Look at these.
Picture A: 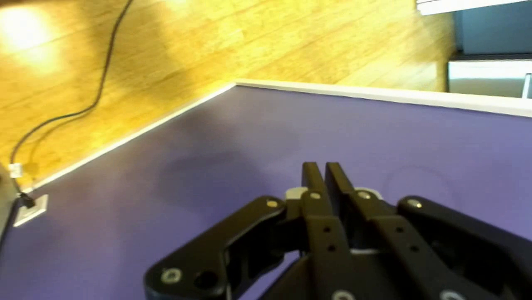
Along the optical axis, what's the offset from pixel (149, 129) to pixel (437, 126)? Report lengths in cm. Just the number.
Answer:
-70
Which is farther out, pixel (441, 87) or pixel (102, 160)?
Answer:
pixel (441, 87)
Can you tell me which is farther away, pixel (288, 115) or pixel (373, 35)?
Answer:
pixel (373, 35)
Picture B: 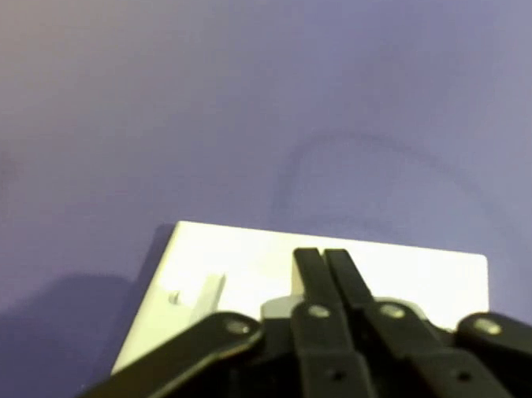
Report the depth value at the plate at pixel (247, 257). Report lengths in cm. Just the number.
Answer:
23
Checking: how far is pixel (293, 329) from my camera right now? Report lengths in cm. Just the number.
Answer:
12
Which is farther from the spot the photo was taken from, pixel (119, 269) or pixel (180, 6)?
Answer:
pixel (180, 6)
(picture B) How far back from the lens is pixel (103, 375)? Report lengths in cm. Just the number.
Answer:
20
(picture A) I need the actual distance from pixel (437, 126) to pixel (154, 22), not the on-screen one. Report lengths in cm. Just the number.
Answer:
112
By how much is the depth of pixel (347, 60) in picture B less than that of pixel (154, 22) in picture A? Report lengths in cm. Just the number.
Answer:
88
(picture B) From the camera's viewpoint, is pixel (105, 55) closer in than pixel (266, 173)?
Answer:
nope
